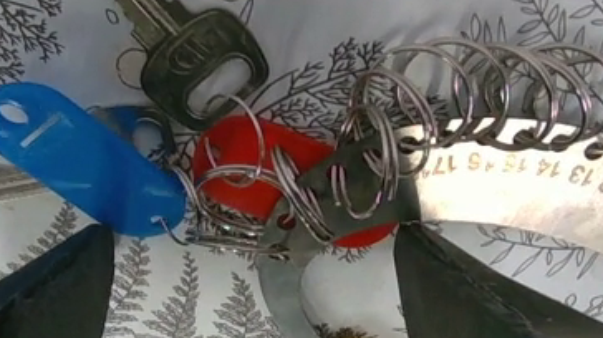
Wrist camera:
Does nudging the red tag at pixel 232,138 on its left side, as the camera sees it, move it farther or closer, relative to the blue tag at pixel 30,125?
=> farther
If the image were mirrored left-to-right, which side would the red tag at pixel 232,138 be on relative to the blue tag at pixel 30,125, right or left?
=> left
